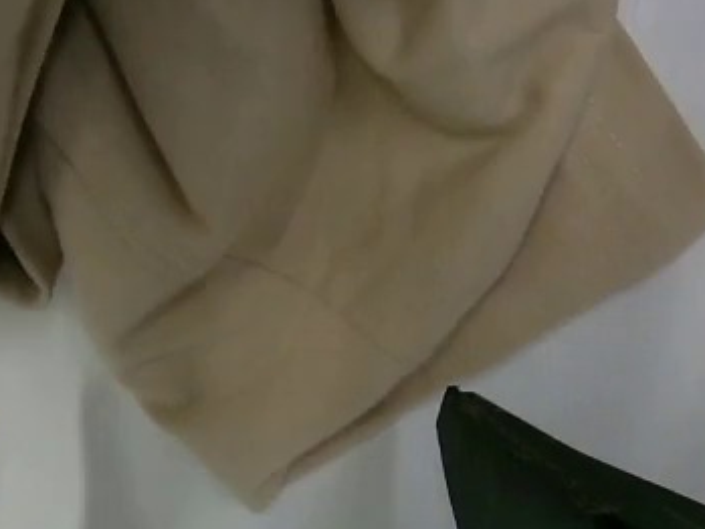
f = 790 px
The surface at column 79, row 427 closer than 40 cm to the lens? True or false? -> True
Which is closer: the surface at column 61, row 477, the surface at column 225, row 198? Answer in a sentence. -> When the surface at column 61, row 477 and the surface at column 225, row 198 are compared by distance to the camera, the closer is the surface at column 225, row 198.
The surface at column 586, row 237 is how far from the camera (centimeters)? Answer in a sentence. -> The camera is separated from the surface at column 586, row 237 by 17.2 cm.
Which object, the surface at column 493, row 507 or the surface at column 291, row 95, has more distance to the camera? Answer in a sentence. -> Between the surface at column 493, row 507 and the surface at column 291, row 95, the greater distance from the camera belongs to the surface at column 291, row 95.
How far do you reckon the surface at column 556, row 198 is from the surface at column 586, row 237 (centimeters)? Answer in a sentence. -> In the real scene, the surface at column 556, row 198 and the surface at column 586, row 237 are separated by 1.0 cm, point to point.
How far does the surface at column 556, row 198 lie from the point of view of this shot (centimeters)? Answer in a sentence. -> The surface at column 556, row 198 appears at a camera distance of 17.1 cm.
